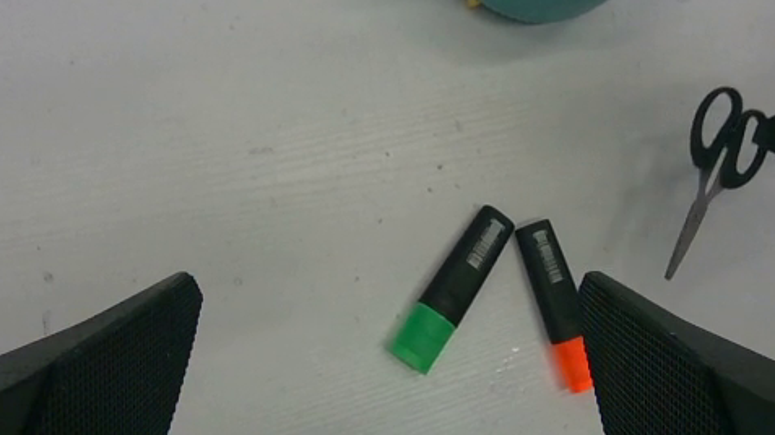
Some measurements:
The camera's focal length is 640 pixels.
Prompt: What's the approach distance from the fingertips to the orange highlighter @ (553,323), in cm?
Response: 12.1 cm.

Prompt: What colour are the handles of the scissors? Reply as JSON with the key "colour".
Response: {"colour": "black"}

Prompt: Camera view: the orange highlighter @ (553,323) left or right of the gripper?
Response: Right.

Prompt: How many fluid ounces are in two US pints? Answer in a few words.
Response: 32 fluid ounces

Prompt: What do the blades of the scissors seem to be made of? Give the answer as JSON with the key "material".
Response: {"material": "metal"}

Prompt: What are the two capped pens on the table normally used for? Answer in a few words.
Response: highlighting text

